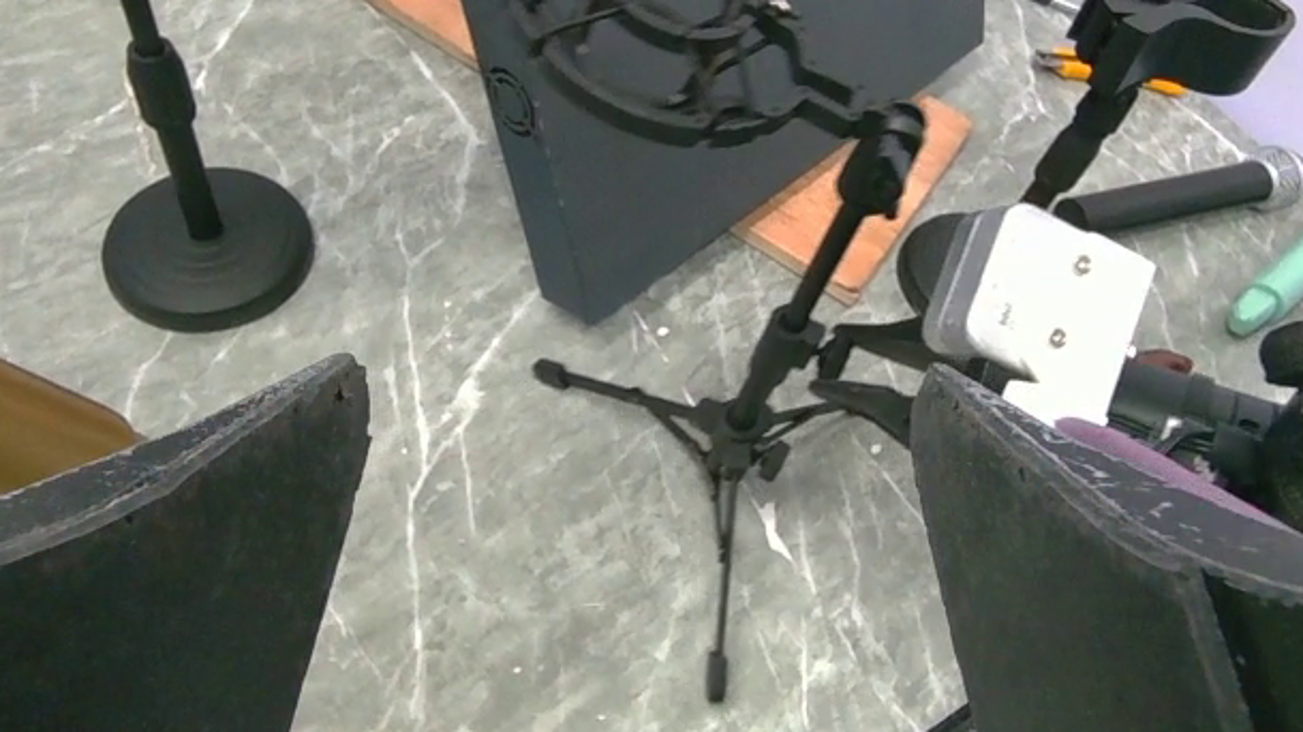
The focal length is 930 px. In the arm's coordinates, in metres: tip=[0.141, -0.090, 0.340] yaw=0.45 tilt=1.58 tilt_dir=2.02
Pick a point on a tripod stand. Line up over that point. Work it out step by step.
Tripod stand: pixel (794, 311)
Spot straight below the gripper: below the image
Gap right in the image ≈ 0.087 m
Gap up in the image ≈ 0.143 m
Image right, in the arm's axes = (cos(yaw), sin(yaw)) = (cos(0.45), sin(0.45)) = (0.900, 0.435)
Image up, in the arm's axes = (-sin(yaw), cos(yaw)) = (-0.435, 0.900)
Move = gap right * image right + gap up * image up = 0.087 * (0.900, 0.435) + 0.143 * (-0.435, 0.900) = (0.016, 0.167) m
Goal = tip + move = (0.141, -0.090) + (0.016, 0.167) = (0.157, 0.077) m
Distance to move = sqrt(0.016^2 + 0.167^2) = 0.168 m
Lined up to begin with (within 0.02 m)? 0.168 >= 0.02, so no
